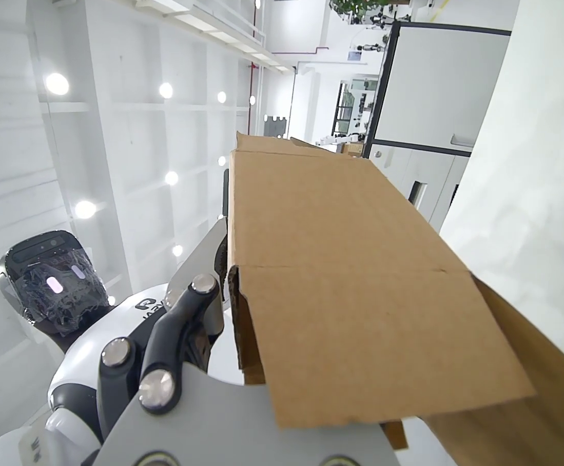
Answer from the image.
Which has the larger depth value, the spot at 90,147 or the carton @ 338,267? The spot at 90,147
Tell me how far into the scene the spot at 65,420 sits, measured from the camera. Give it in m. 0.31 m
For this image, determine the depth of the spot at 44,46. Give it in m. 2.67 m
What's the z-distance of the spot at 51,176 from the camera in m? 2.91 m
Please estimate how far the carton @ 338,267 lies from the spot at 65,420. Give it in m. 0.46 m
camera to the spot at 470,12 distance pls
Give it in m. 2.51 m
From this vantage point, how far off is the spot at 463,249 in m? 0.53 m
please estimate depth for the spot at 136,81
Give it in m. 3.63 m
